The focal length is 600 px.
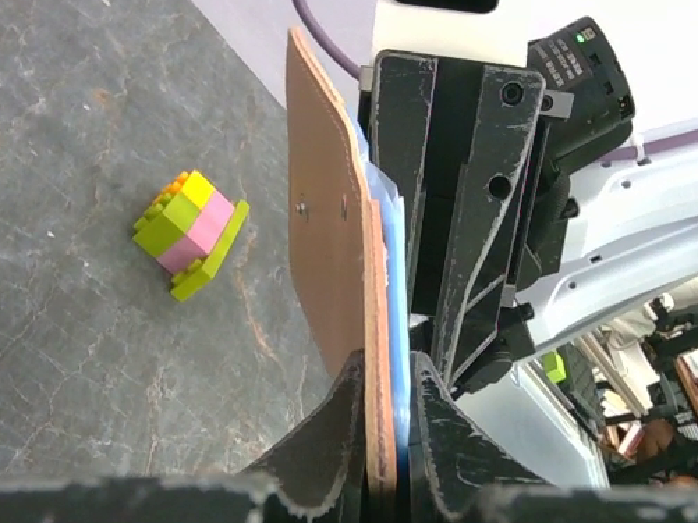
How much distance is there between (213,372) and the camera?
0.39 m

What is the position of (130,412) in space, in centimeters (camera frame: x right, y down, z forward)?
(-11.4, 8.0, 32.2)

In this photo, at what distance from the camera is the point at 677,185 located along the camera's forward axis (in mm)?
358

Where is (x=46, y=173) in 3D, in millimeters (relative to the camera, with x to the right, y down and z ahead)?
(-175, -51, 368)

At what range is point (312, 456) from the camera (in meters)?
0.08

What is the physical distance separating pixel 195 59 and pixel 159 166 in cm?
18.1

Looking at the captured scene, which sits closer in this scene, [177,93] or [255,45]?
[177,93]

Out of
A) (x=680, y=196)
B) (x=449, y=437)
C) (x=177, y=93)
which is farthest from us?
(x=177, y=93)

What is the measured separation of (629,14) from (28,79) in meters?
0.57

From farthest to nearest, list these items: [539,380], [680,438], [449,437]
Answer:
[680,438] > [539,380] > [449,437]

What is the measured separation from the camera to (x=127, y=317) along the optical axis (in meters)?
0.36

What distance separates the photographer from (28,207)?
345 mm

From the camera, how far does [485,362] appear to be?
44.3 centimetres

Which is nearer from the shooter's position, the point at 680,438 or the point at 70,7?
the point at 70,7

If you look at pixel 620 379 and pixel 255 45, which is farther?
pixel 620 379

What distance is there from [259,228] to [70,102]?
168mm

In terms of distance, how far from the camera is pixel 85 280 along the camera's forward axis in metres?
0.35

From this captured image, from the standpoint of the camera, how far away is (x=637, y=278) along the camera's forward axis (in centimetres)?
42.7

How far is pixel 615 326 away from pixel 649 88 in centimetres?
83.4

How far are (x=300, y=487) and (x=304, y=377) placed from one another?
1.276ft

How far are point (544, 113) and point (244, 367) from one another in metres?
0.27

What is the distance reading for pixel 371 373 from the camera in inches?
4.15

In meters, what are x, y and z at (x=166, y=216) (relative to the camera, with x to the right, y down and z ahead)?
(-0.112, -0.027, 0.383)
